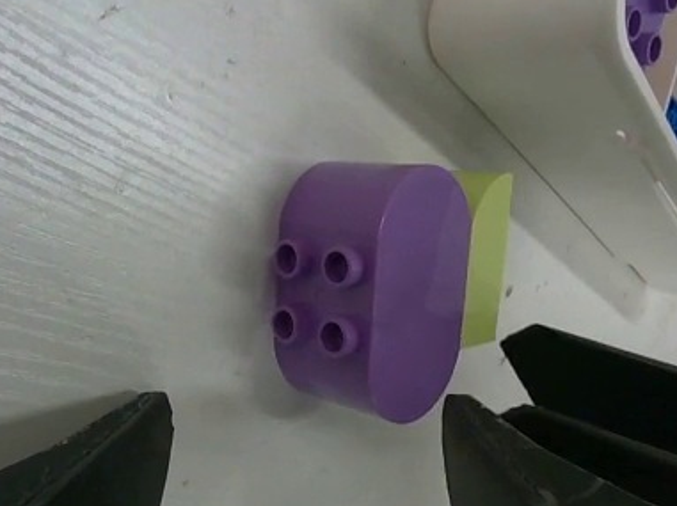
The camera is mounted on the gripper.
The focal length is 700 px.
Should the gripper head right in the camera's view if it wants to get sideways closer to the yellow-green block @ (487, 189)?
yes
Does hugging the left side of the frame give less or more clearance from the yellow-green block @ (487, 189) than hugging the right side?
more
